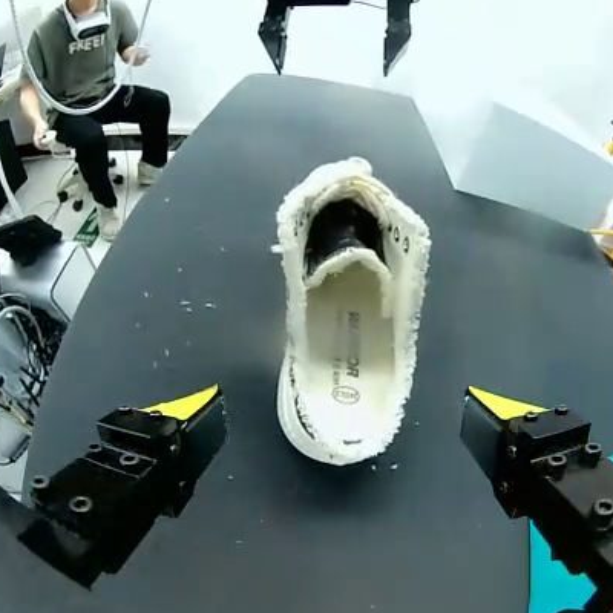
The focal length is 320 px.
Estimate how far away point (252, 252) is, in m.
0.28
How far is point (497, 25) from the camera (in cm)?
102.6
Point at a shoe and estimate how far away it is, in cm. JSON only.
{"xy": [350, 301], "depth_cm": 23.4}
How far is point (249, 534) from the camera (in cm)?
14.2
